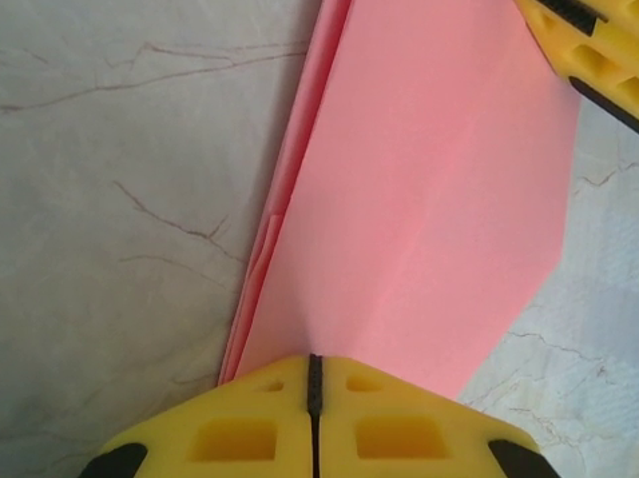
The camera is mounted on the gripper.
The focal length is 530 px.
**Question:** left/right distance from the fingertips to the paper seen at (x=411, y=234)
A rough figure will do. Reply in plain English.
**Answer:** 2 centimeters to the right to line up with the paper seen at (x=411, y=234).

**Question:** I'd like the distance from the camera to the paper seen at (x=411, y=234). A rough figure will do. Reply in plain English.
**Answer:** Somewhere near 11 centimeters.

